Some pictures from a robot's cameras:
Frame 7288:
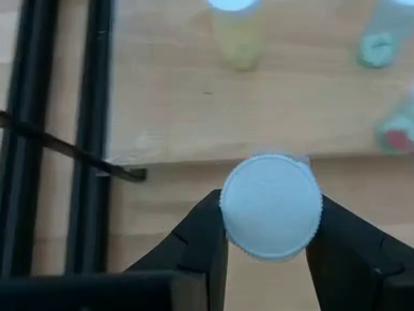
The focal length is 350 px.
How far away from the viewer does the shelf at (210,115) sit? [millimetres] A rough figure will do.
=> 212 millimetres
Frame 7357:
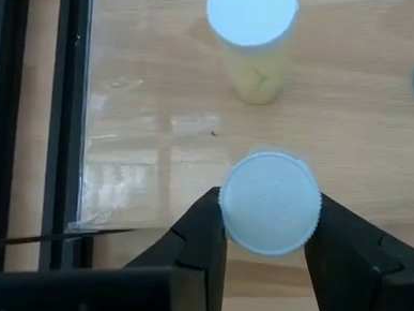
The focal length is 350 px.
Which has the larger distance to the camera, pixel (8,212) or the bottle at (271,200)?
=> pixel (8,212)
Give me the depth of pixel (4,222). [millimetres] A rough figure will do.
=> 216 millimetres
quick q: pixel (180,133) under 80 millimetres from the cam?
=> no
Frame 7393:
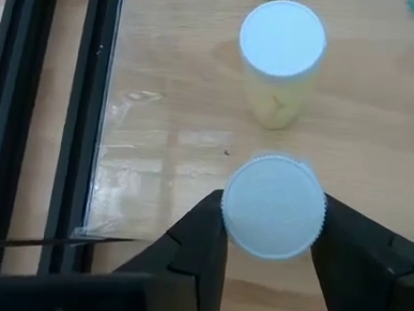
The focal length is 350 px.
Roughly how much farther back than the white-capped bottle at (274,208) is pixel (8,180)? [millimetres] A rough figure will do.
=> 129 millimetres
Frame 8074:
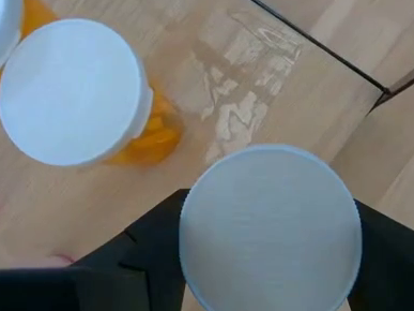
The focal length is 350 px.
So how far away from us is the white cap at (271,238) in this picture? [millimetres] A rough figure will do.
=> 80 millimetres
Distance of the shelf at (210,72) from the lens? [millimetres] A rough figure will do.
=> 169 millimetres
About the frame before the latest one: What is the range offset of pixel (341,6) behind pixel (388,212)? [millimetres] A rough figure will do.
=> 23 millimetres
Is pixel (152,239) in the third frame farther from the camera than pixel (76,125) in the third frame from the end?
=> no
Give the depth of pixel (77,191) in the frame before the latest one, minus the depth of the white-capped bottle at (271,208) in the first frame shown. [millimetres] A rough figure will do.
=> 108 millimetres
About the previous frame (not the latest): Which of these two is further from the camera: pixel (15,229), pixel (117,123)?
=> pixel (15,229)
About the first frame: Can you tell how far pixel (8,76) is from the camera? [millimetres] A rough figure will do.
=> 293 millimetres
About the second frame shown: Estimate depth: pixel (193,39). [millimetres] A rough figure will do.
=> 169 millimetres
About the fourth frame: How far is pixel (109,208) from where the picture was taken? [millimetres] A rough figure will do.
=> 172 millimetres
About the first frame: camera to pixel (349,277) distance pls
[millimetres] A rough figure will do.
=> 72 millimetres
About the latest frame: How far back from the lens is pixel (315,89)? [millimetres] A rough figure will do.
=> 160 millimetres
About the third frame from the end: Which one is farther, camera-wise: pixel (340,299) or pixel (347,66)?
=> pixel (347,66)
